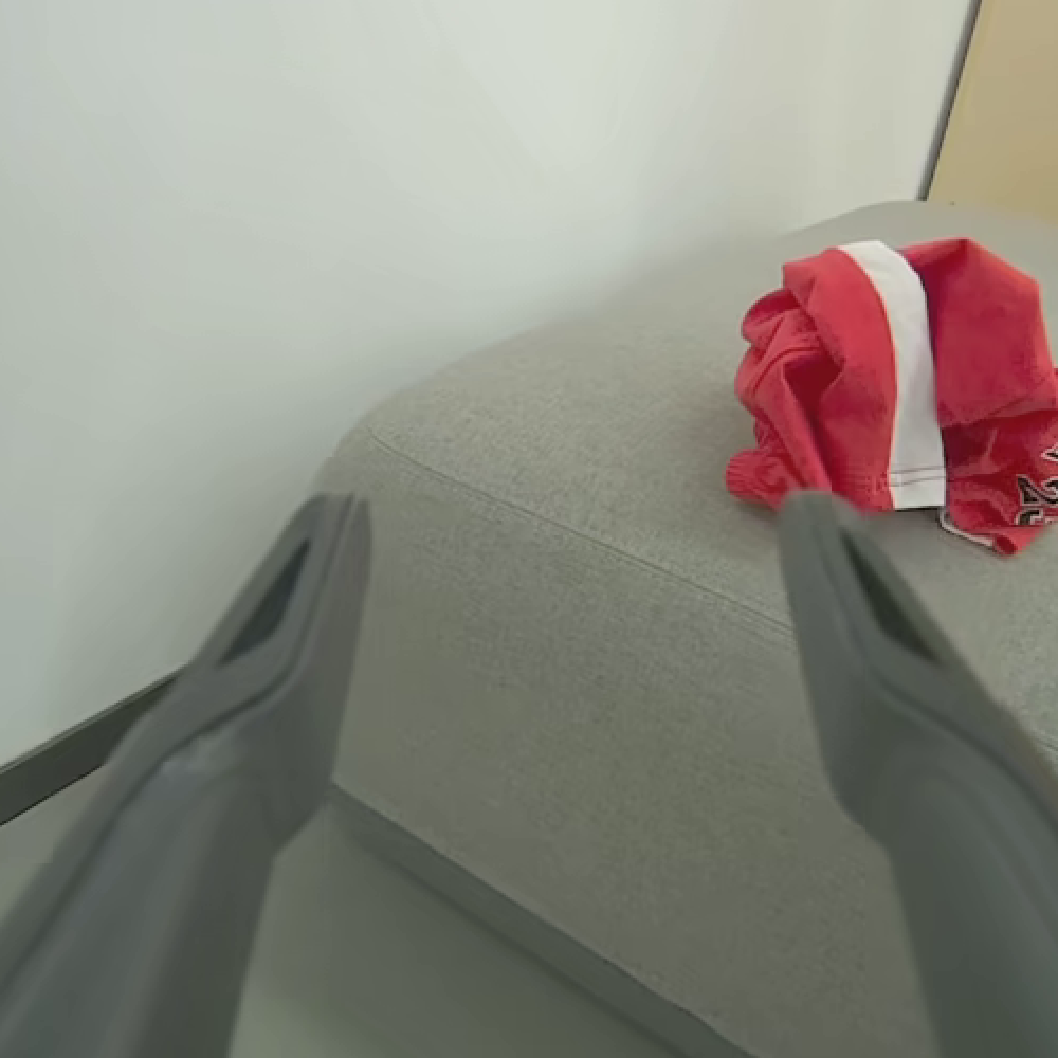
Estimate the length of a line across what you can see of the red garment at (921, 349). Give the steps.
Actual size ≈ 12.5 cm
Edges: (889, 508), (944, 239)
Size in the image = √((944 - 889)² + (508 - 239)²) = 275 px
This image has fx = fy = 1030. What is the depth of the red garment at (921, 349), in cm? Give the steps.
Depth = focal length × actual size / size in the image = 1030 × 12.5 / 275 = 46.8 cm
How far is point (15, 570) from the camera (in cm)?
67.1
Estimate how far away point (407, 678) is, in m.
0.573
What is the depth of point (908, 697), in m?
0.070
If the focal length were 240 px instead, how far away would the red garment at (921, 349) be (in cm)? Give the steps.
Depth = focal length × actual size / size in the image = 240 × 12.5 / 275 = 10.9 cm
